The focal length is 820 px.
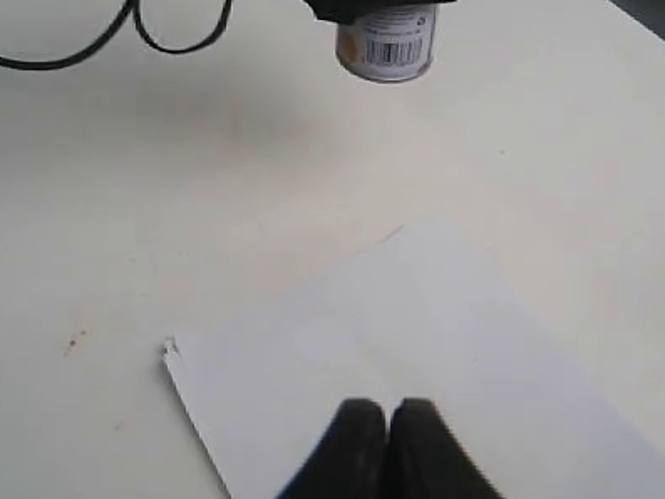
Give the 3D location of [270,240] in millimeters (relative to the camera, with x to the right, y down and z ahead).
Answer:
(-44, -7, 594)

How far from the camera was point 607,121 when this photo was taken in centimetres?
66.1

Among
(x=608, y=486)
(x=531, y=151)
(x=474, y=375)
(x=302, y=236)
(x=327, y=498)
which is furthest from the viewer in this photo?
(x=531, y=151)

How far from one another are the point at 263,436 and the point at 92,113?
0.330m

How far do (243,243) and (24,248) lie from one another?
153mm

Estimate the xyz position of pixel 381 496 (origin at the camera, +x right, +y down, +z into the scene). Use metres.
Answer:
(0.006, 0.029, 0.095)

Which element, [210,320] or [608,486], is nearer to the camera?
[608,486]

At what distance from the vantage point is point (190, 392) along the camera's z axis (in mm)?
515

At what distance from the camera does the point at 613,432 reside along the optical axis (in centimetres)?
48.6

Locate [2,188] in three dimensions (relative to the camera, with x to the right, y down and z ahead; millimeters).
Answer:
(-245, -45, 636)

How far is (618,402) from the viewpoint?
0.501m

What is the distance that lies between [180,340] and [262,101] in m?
0.239

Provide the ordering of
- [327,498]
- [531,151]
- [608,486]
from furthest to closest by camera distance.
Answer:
[531,151] > [608,486] > [327,498]

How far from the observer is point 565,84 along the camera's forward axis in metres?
0.692

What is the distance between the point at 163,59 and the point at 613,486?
1.651 ft

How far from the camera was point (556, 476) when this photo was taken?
0.470 meters

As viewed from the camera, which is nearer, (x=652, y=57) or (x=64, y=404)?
(x=64, y=404)

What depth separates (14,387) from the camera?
52.6cm

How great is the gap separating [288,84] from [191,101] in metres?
0.081

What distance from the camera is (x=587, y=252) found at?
577 mm

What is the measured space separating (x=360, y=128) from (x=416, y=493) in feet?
1.938

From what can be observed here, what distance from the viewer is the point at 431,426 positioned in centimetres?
10.6

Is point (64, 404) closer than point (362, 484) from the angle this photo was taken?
No
